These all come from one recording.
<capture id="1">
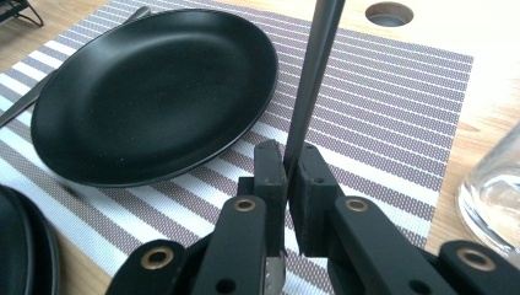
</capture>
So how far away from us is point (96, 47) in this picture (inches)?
10.8 in
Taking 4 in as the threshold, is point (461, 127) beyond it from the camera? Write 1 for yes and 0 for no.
1
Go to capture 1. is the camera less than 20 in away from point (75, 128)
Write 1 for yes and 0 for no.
1
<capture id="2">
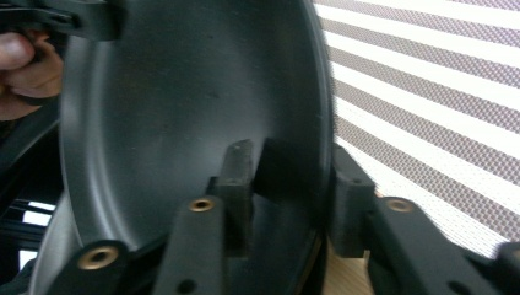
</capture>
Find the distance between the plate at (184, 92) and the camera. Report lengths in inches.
6.0 in
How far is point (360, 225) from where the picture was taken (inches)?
2.9 in
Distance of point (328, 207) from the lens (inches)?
3.2 in
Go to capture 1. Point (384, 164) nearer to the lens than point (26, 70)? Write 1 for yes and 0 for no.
1
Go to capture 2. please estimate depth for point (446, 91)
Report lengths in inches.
5.8 in
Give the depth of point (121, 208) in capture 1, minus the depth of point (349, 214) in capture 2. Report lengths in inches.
4.7 in
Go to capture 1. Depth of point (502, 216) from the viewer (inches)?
6.1 in
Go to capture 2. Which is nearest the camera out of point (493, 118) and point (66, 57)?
point (493, 118)
